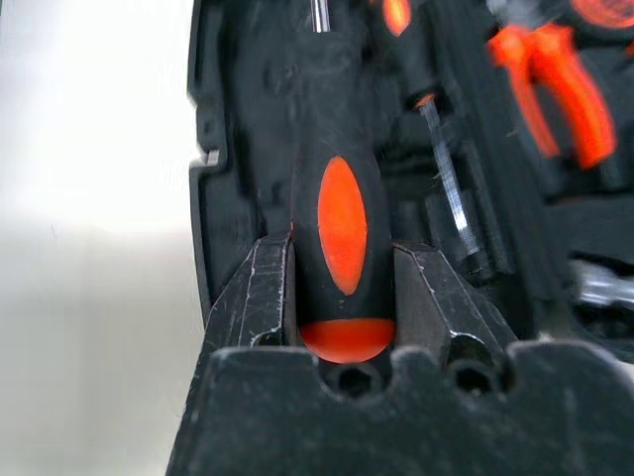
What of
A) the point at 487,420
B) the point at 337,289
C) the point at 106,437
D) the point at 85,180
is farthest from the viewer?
the point at 85,180

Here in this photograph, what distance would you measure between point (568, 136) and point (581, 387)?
19.1 centimetres

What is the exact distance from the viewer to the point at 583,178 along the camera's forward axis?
0.198 m

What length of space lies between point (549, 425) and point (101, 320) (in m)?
0.179

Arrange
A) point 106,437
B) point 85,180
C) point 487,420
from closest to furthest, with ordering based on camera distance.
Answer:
point 487,420, point 106,437, point 85,180

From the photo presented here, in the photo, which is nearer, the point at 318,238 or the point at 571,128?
the point at 318,238

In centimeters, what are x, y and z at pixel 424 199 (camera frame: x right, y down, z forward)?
(5.2, -1.9, 18.5)

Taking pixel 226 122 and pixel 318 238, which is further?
pixel 226 122

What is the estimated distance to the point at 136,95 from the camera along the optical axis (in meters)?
0.219

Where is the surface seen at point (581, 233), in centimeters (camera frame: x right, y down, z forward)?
(12.4, -0.3, 18.2)

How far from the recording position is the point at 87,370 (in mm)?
170

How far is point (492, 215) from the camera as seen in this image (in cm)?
18.0

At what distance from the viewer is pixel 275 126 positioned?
20.4cm

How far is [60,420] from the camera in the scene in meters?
0.164

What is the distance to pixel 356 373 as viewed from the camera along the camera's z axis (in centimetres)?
6.2

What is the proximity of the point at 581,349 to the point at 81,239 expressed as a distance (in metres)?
0.202

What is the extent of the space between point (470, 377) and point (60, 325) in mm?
180

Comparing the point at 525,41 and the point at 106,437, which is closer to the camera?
the point at 106,437

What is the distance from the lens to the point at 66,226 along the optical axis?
0.626 feet

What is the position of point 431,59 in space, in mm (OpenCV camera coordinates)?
(62, -96, 206)

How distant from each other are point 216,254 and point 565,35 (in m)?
0.227

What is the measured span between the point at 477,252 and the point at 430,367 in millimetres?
131

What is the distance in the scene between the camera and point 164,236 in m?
0.192
